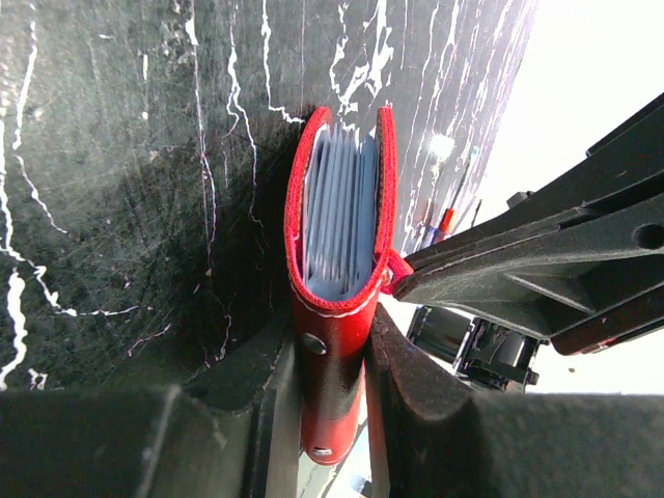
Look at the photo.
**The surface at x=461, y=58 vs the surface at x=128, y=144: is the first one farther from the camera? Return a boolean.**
True

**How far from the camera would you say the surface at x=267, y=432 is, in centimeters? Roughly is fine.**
7 centimeters

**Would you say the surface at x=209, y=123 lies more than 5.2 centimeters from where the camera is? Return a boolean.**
True

